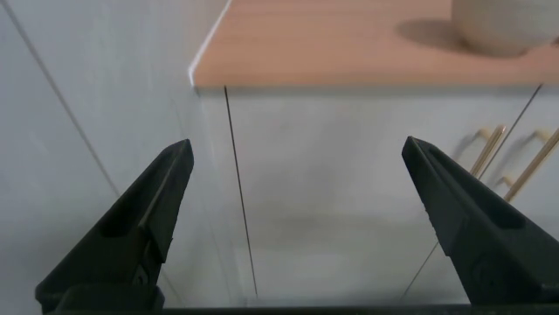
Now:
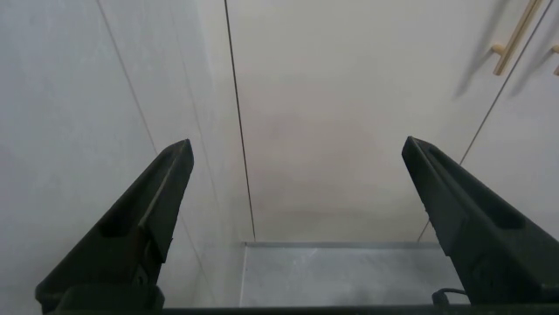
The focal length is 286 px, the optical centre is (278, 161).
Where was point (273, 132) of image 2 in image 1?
[273, 233]
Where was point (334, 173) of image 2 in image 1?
[325, 256]
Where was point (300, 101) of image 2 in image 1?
[294, 215]
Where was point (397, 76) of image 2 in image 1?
[376, 200]
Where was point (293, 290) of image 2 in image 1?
out of view
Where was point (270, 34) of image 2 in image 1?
[269, 178]
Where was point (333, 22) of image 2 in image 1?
[321, 171]
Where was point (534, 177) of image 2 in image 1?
hidden
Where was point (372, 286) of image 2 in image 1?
out of view
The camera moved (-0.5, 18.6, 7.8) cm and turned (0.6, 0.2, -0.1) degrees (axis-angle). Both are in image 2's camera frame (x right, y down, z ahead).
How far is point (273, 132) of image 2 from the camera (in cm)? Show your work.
Match in image 1: (273, 233)
Lens distortion: small
Without the rotation = (273, 233) rotated by (-0.6, -0.2, 0.1) degrees = (272, 236)
Shift in y = 236 − 132 = 104 px
Pixels from centre = 236 − 161 = 75 px
Depth = (focal length × move down − pixels from centre × move ahead) / shift = (286 × 18.6 − 75 × 7.8) / 104 = (5319.6 − 585) / 104 = 4734.6 / 104 = 45.5 cm
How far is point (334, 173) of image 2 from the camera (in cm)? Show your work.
Match in image 1: (325, 256)
Lens distortion: small
Without the rotation = (325, 256) rotated by (-0.6, -0.2, 0.1) degrees = (324, 259)
Shift in y = 259 − 173 = 86 px
Pixels from centre = 259 − 161 = 98 px
Depth = (focal length × move down − pixels from centre × move ahead) / shift = (286 × 18.6 − 98 × 7.8) / 86 = (5319.6 − 764.4) / 86 = 4555.2 / 86 = 53.0 cm
